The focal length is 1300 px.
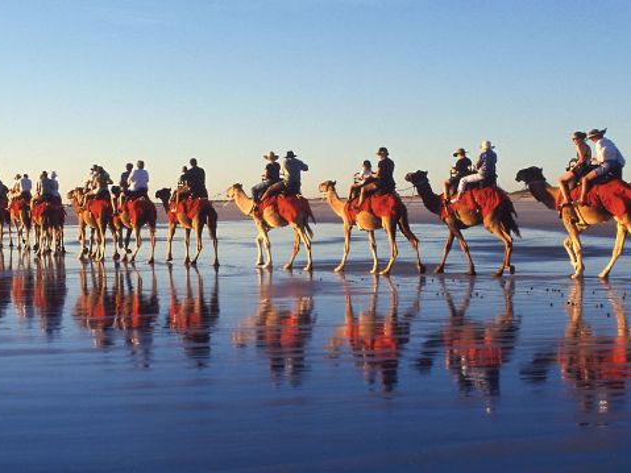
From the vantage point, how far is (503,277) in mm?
20286

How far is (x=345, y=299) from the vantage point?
16250 millimetres

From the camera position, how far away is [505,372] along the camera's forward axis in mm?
9333

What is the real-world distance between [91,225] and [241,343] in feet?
64.1

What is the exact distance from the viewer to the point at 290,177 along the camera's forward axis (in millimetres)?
24565

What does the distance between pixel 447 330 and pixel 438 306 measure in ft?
8.92

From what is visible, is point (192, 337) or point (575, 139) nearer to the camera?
point (192, 337)

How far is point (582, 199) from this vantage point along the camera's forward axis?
20.1 metres

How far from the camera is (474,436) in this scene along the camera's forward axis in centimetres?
694

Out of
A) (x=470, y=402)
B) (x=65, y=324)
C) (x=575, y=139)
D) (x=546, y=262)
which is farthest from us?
(x=546, y=262)

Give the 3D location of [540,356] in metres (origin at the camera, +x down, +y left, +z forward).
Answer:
(0.94, -1.76, 10.25)

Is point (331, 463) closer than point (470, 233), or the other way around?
point (331, 463)

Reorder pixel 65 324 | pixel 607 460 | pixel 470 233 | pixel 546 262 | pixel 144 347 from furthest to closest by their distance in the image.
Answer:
pixel 470 233, pixel 546 262, pixel 65 324, pixel 144 347, pixel 607 460

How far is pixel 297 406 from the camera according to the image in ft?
26.0

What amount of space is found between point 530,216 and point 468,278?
51.0 m

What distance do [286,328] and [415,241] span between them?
33.3 ft

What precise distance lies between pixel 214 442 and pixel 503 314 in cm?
745

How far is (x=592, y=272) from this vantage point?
21.6m

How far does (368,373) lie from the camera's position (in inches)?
367

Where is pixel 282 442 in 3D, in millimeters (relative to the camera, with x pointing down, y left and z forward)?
(1086, 174, 6854)

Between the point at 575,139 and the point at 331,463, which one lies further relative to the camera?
the point at 575,139

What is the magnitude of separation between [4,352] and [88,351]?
0.71m

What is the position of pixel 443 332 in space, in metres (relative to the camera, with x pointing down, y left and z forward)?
(0.89, -1.18, 12.06)
